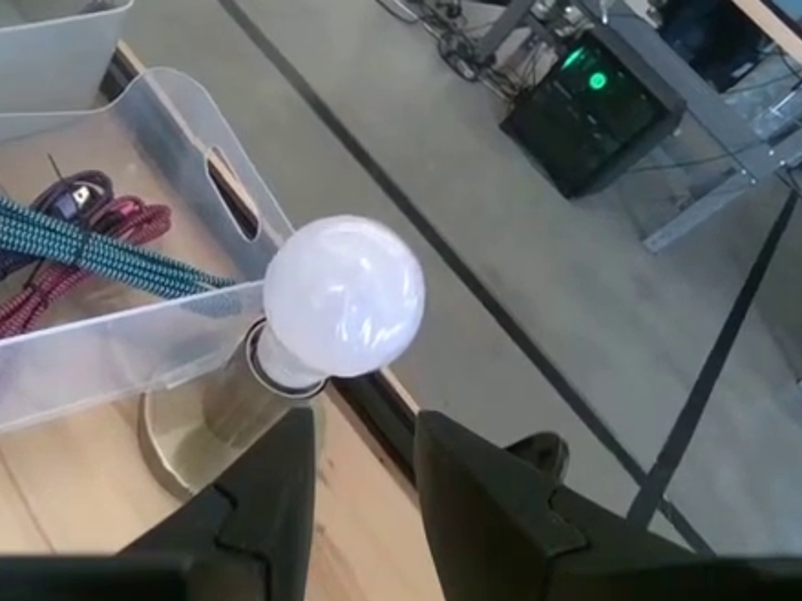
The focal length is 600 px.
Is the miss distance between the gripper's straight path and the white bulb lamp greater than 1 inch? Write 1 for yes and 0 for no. 0
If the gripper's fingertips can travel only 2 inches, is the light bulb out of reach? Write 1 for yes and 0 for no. 1
